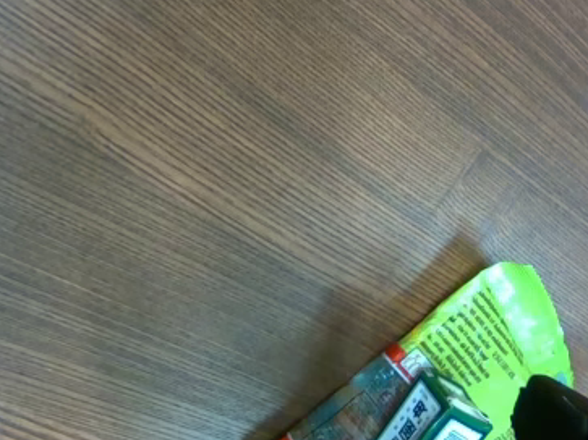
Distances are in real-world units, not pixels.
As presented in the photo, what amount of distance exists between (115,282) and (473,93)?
0.189 m

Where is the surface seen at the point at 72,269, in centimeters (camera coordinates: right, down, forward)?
(-9.4, 2.1, 21.7)

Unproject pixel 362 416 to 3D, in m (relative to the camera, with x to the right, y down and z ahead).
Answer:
(0.035, 0.102, 0.276)

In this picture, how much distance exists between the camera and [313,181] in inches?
9.56

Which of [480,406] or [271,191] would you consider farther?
[480,406]

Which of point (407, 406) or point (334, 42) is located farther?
point (407, 406)

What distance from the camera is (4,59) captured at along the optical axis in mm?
187

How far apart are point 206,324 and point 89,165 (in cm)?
9.0

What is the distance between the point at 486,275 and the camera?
0.939ft

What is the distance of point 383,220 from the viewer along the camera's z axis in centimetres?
26.1

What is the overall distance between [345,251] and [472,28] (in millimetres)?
120

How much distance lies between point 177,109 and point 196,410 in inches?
5.73

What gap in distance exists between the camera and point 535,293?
29.6cm

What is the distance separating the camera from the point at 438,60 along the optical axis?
0.812 ft

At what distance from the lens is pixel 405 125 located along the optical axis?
0.251 metres

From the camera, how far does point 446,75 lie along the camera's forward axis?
251 mm

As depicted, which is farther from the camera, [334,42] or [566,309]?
[566,309]

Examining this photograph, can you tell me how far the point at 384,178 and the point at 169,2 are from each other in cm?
12.5

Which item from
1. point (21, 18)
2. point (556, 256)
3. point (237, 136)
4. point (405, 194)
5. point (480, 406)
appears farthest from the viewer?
point (556, 256)

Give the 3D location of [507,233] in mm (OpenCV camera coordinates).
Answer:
(114, 7, 290)

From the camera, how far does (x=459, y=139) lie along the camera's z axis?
263mm

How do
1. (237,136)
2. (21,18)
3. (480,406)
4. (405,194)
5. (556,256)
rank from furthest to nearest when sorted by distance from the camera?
(556,256)
(480,406)
(405,194)
(237,136)
(21,18)

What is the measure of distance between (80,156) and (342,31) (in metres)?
0.122
